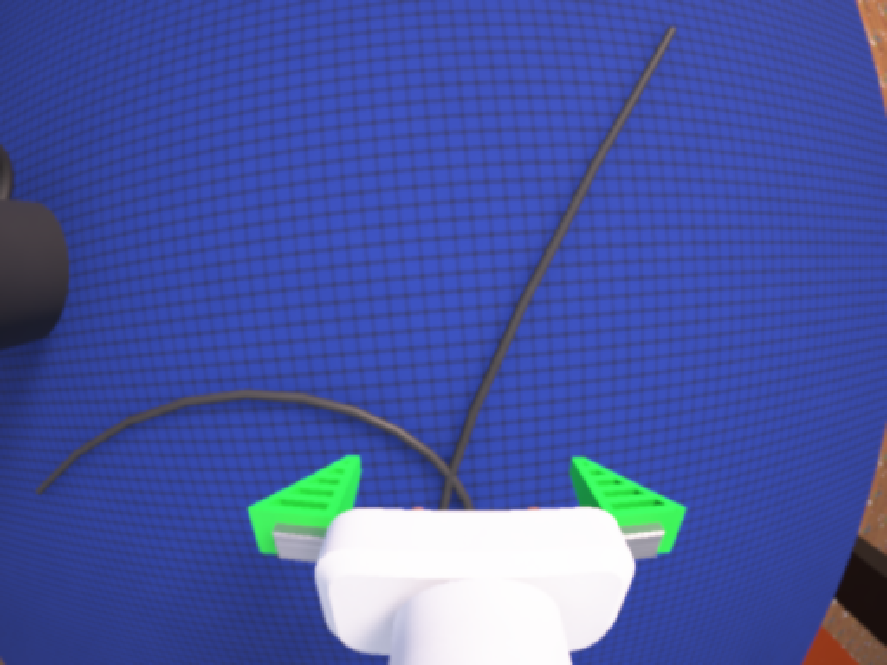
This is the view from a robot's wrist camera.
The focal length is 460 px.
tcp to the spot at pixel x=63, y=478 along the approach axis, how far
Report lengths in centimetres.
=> Roughly 3 cm ahead of the tips.
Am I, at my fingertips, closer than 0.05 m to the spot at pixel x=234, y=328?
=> No.
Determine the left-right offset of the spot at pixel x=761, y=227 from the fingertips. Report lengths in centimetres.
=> From here, 17 cm to the right.
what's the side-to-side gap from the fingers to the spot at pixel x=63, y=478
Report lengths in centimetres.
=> Close to 27 cm to the left.
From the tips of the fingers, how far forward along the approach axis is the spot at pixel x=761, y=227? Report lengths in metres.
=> Around 0.07 m forward.
